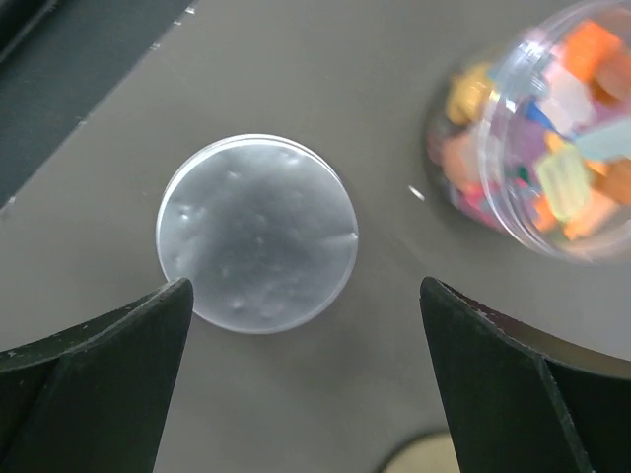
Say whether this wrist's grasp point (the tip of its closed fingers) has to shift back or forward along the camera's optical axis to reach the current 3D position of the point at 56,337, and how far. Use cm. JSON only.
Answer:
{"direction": "back", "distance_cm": 5.9}

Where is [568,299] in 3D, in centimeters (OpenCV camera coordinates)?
(13.8, 3.2, 20.8)

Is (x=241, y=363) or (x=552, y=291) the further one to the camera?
(x=552, y=291)

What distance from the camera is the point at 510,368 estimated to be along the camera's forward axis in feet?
0.273

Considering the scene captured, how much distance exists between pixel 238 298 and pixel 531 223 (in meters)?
0.123

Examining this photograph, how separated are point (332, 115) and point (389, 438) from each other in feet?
0.561

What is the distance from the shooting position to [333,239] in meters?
0.176

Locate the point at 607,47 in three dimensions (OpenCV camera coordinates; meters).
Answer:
(0.100, -0.066, 0.131)

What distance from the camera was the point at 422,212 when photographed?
0.181m

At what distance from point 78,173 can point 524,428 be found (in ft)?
0.553

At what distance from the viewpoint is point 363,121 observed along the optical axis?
0.167 m

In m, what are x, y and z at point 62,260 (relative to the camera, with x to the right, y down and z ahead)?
(-0.105, 0.009, 0.159)

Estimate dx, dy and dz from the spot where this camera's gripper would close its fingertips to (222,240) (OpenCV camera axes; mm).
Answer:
(-37, -20, 19)

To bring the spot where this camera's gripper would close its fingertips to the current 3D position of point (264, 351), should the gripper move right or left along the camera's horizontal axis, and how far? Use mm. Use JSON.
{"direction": "left", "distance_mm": 21}

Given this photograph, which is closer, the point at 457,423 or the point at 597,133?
the point at 457,423

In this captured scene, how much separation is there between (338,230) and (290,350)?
2.49 inches

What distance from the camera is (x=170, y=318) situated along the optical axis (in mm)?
126

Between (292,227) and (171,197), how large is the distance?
5.2cm

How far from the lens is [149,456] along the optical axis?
11.1 cm

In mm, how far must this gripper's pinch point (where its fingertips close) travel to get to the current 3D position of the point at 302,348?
51

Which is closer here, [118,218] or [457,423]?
[457,423]

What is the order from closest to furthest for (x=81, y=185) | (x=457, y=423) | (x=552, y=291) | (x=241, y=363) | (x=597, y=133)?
(x=457, y=423) < (x=597, y=133) < (x=81, y=185) < (x=241, y=363) < (x=552, y=291)

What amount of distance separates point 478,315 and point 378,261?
3.11 inches

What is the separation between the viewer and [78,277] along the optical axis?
0.162 metres

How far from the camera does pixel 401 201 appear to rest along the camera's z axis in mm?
178

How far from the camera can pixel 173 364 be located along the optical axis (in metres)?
0.129

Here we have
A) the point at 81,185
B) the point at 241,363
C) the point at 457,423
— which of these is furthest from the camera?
the point at 241,363
